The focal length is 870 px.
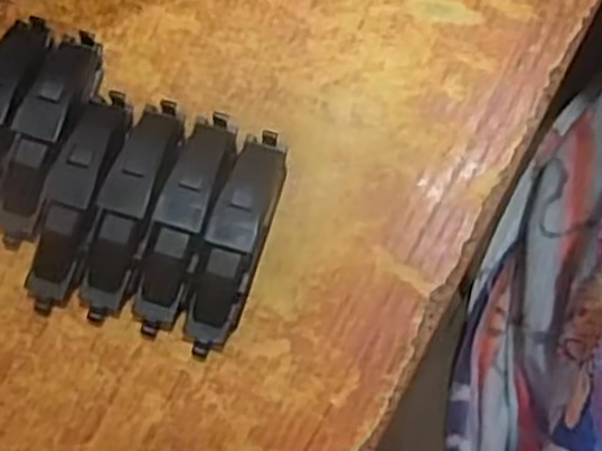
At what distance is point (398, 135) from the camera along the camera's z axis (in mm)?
327

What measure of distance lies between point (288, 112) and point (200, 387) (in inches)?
4.22

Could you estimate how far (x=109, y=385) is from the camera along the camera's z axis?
1.032 ft

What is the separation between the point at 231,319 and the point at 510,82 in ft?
0.455

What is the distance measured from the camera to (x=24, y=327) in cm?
31.8

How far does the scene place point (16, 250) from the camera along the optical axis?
32.3 centimetres

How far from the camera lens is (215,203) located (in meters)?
0.305

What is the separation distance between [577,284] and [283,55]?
166 millimetres

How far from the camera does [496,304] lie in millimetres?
450

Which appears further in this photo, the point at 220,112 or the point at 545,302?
the point at 545,302

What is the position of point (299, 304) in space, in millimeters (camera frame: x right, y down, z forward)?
(-1, 29, 319)

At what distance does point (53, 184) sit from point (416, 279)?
135 millimetres

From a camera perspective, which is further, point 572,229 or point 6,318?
point 572,229

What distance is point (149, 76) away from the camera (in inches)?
13.13

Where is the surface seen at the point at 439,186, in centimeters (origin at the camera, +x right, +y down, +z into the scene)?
(5.2, -1.5, 32.4)

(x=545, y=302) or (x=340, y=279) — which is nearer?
(x=340, y=279)

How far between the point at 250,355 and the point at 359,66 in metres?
0.117

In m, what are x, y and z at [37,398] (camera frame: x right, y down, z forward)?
(-0.095, 0.063, 0.314)

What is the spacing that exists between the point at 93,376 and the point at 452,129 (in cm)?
16.1

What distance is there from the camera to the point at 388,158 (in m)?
0.326

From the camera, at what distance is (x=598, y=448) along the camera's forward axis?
31.4 cm
